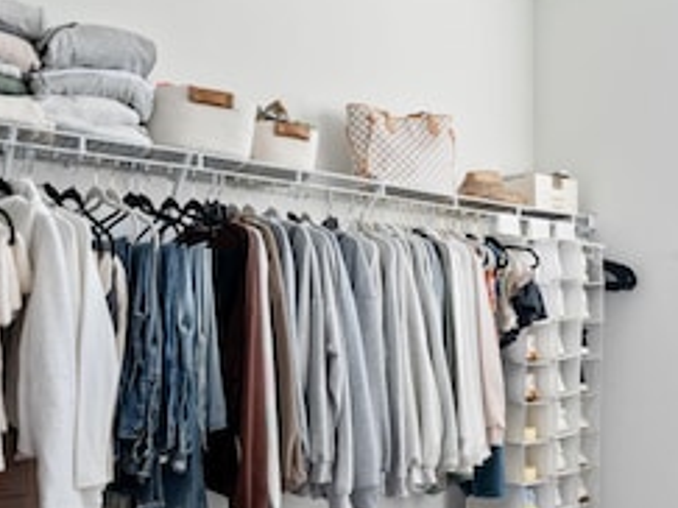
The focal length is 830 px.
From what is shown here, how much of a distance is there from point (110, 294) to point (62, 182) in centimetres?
48

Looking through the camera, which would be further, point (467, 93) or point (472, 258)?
point (467, 93)

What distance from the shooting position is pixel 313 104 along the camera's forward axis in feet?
9.03

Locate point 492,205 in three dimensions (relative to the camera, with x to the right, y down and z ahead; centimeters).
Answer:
(53, -16, 283)

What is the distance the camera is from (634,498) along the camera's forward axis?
2.77 m

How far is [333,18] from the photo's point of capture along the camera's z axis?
2.84m

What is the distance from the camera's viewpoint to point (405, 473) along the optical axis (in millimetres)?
2223

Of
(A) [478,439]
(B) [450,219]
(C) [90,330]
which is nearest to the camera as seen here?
(C) [90,330]

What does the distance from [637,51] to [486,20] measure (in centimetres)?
59

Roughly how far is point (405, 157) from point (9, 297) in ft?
4.43

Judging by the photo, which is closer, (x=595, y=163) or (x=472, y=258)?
(x=472, y=258)

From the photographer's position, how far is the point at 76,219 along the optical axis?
1.88m

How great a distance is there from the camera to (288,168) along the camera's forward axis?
2375 millimetres

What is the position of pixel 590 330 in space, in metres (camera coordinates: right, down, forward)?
(0.92, 0.29, 2.96)

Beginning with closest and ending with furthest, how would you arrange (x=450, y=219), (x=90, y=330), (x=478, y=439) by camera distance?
(x=90, y=330) → (x=478, y=439) → (x=450, y=219)

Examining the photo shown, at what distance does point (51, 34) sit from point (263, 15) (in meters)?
0.76

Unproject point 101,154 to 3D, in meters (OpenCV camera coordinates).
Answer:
(-0.59, -0.23, 2.13)

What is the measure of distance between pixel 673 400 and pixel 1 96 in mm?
2195

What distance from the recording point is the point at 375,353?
87.7 inches

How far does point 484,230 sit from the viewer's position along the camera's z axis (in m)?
2.94

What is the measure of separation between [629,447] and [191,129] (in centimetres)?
183

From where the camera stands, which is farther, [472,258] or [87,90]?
[472,258]

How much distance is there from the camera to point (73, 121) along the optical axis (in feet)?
6.72
